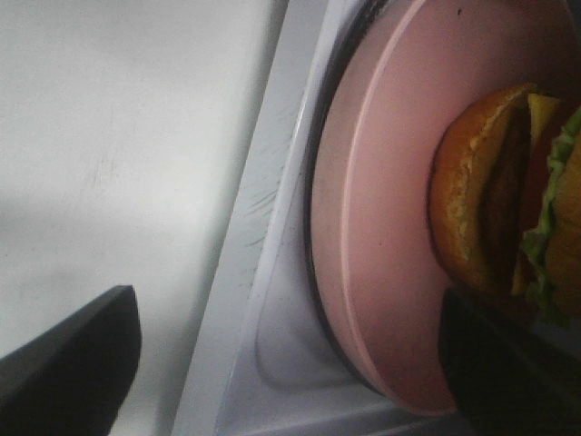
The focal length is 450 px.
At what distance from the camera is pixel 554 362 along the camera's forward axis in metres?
0.085

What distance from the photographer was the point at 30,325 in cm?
17.5

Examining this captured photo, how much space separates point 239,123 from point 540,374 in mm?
162

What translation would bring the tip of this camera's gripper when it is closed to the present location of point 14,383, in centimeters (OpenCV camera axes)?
(-4.4, -0.2, -4.8)

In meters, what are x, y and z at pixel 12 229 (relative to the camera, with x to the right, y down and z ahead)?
(-0.101, 0.011, 0.166)

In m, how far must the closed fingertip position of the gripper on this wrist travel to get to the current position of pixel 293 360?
0.103

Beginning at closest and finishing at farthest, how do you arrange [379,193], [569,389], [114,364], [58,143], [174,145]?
[569,389] < [114,364] < [58,143] < [174,145] < [379,193]

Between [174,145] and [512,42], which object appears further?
[512,42]

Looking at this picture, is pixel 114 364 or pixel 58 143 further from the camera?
pixel 58 143

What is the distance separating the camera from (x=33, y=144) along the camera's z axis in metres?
0.165

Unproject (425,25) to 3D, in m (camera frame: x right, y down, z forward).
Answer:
(0.065, -0.084, 0.221)

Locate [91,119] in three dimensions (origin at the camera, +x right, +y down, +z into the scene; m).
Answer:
(-0.077, -0.031, 0.175)

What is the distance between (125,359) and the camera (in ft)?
0.361

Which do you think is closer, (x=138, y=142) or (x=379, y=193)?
(x=138, y=142)

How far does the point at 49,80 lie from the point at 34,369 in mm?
121

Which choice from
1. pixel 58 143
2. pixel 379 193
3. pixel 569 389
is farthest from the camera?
pixel 379 193

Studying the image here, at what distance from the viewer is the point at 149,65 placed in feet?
0.606

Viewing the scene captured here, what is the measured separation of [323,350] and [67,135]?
0.493ft

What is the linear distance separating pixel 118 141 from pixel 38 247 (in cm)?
5.0

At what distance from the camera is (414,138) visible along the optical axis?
0.239m

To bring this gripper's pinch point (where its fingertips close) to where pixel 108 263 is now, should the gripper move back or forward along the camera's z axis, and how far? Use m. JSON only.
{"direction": "forward", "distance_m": 0.068}

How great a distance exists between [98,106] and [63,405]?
0.124 metres

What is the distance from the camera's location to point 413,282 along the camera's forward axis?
252mm

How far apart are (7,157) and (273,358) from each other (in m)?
0.134

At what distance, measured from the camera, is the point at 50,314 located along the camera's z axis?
0.587 feet

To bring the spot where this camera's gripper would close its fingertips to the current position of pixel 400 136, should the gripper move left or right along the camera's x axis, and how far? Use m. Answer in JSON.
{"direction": "right", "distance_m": 0.056}

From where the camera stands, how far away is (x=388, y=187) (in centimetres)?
23.2
